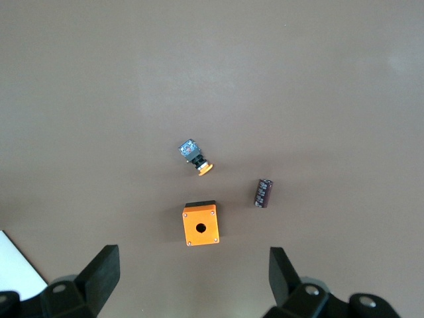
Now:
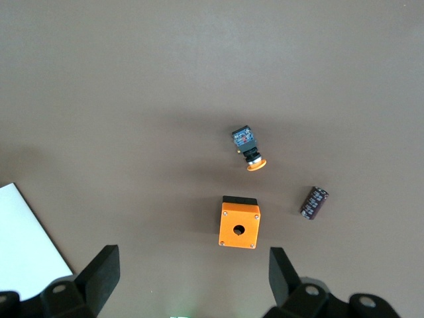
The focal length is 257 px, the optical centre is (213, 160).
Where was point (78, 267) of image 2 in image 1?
hidden
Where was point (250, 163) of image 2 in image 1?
[199, 169]
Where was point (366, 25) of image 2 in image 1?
[261, 44]
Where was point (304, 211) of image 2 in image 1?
[256, 202]
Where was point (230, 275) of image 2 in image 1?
[209, 277]
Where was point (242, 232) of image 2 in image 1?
[204, 229]
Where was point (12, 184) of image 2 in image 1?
[1, 232]
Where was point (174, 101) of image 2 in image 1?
[127, 131]
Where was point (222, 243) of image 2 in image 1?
[189, 243]
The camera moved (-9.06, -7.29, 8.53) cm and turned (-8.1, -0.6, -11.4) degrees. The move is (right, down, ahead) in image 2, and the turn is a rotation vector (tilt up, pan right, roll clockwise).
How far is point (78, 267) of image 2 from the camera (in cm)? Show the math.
Match in image 1: hidden, so can't triangulate
Depth ~ 61.6 cm
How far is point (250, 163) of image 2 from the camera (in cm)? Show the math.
Match in image 1: (199, 169)
Lens distortion: small
Without the rotation = (199, 169) rotated by (8.1, 0.6, 11.4) degrees = (204, 130)
Disparity in x = 204 - 250 = -46 px
Pixels from centre = 204 - 213 = -9 px
Depth = (focal length * move right - pixels from centre * move ahead) / disparity = (257 * (-9.06) - (-9) * 8.53) / (-46) = (-2328.42 - (-76.77)) / (-46) = -2251.65 / (-46) = 48.9 cm
